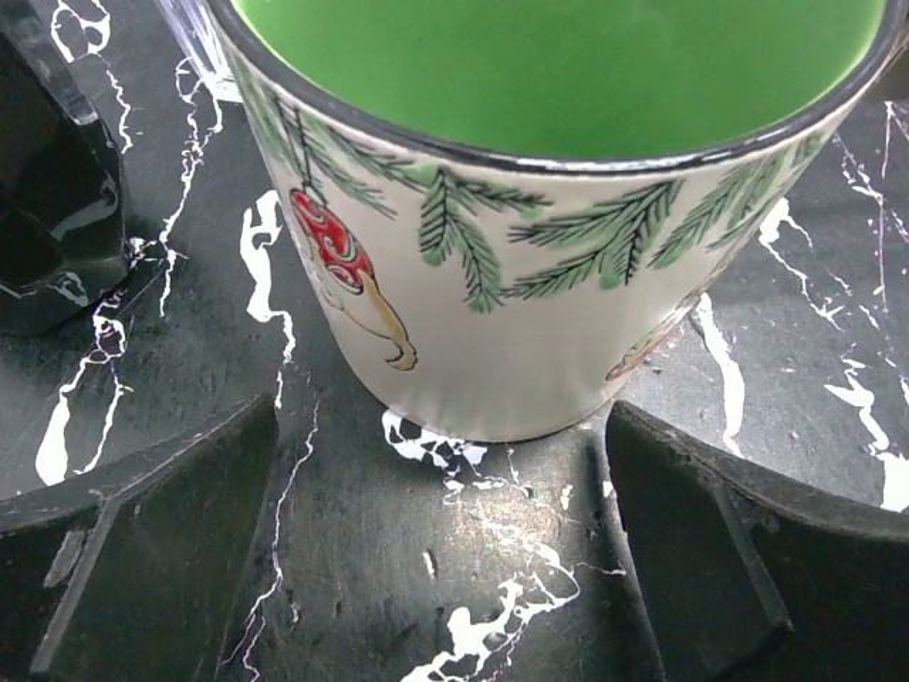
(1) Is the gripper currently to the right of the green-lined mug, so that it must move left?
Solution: no
